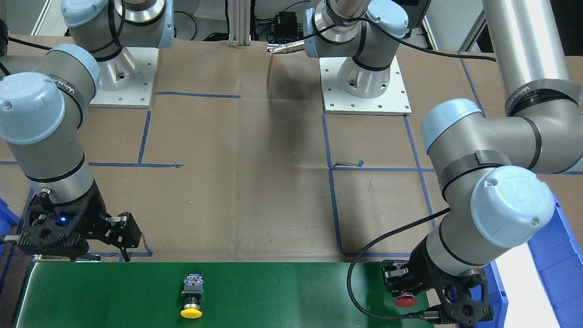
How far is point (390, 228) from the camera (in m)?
0.910
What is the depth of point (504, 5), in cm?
51.5
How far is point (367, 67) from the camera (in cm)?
102.7
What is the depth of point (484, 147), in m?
0.440
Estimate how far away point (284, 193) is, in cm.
94.1
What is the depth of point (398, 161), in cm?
100.5
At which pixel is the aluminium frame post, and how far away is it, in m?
(239, 11), 1.089 m
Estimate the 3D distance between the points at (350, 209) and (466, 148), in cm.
50.0
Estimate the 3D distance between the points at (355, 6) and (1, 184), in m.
0.907
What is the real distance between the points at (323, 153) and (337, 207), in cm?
16.2
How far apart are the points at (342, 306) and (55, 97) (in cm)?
59.4
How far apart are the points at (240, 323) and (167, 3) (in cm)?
76.4
